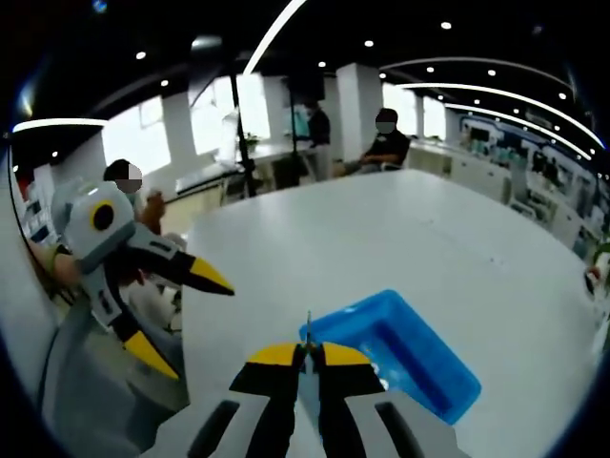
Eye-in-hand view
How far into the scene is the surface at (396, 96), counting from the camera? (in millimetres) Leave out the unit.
3567
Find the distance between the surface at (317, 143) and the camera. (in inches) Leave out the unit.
81.4
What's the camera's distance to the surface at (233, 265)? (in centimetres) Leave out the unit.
38.2
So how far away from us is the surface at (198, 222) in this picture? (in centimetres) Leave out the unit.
58.9
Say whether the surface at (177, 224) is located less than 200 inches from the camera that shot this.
Yes.
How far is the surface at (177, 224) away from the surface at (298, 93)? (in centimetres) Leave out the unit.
231.5
